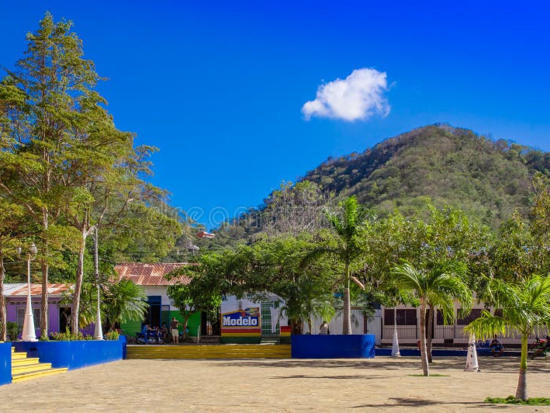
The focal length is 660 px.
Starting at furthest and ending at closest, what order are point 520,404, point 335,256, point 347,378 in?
point 335,256 > point 347,378 > point 520,404

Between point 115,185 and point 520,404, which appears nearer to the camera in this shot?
point 520,404

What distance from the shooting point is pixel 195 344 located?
33841mm

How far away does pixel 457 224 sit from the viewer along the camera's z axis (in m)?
24.3

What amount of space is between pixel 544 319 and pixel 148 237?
1822 centimetres

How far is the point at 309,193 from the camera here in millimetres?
64254

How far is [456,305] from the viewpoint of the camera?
34889 mm

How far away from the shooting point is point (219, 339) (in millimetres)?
36858

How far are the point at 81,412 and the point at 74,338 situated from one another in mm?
13856

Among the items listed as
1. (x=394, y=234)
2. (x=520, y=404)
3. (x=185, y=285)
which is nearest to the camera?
(x=520, y=404)

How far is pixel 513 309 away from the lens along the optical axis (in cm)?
1102

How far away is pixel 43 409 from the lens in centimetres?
990

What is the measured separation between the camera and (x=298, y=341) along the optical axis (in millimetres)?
27990

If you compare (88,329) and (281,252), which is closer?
(281,252)

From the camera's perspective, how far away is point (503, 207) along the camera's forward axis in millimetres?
68292

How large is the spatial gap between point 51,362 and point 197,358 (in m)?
9.92

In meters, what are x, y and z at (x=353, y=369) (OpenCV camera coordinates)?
(2.45, 5.08, 20.53)

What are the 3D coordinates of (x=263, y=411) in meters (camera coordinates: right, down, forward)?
(-0.17, 3.03, 9.69)

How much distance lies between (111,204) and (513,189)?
62098 mm

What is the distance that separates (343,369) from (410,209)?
44.5 meters

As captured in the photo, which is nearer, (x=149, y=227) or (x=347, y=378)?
(x=347, y=378)

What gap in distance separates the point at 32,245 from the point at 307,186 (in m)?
46.1

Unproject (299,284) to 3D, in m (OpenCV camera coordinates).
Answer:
(1.07, 3.47, 29.16)
